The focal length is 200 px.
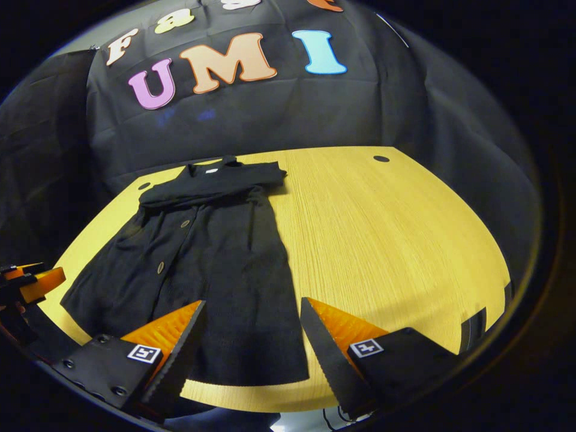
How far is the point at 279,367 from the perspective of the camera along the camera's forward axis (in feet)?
0.42

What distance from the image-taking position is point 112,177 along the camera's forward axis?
79.4 centimetres

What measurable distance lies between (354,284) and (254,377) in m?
0.16

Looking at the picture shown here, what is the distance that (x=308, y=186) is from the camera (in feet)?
1.37

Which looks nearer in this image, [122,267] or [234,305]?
[234,305]

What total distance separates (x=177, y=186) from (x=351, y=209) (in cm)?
35.3

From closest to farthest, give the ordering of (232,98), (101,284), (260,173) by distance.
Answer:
(101,284), (260,173), (232,98)

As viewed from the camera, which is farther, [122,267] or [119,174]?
[119,174]

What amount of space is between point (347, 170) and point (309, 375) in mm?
487

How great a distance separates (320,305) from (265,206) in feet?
0.82

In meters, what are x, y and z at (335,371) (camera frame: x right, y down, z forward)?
(0.031, 0.086, 0.068)

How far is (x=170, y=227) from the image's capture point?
1.005ft

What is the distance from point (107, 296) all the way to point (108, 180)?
42.75 inches

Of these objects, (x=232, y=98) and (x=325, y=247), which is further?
(x=232, y=98)

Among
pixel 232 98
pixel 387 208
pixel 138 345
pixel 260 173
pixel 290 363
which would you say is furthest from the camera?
pixel 232 98

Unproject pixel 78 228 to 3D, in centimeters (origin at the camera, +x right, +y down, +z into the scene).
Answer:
(-108.8, 3.7, 58.9)

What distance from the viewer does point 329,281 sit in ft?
0.71

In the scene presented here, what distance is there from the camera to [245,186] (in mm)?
364

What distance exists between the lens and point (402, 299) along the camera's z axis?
18.2 cm

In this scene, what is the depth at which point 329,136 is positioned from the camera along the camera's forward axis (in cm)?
74.2

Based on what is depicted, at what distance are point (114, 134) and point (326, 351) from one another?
4.036 ft

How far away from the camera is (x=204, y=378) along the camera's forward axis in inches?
4.32

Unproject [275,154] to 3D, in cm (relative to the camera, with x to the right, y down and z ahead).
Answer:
(-3.4, -24.0, 65.1)
